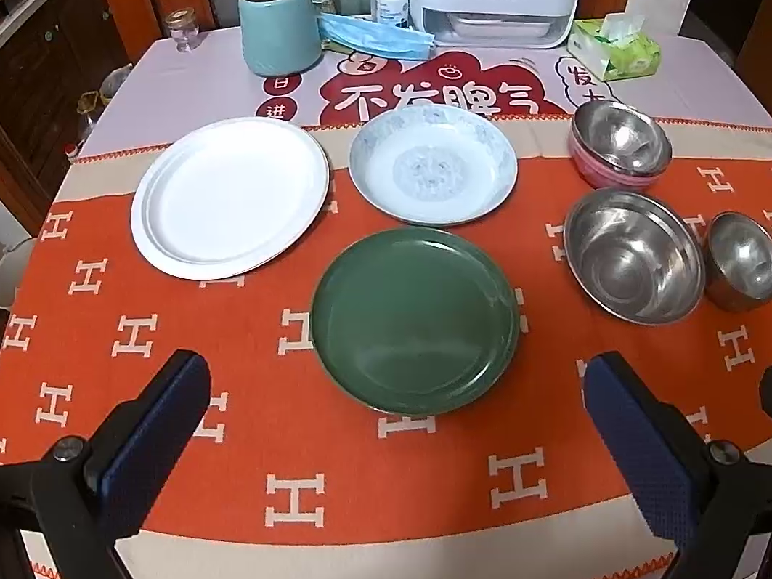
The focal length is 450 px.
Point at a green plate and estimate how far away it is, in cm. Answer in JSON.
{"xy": [413, 314], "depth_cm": 38.6}
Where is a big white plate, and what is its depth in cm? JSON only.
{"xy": [235, 189], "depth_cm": 47.8}
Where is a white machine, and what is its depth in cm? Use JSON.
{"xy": [481, 6], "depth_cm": 57.7}
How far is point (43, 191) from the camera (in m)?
1.111
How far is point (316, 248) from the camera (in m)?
0.433
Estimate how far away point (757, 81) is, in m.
1.617
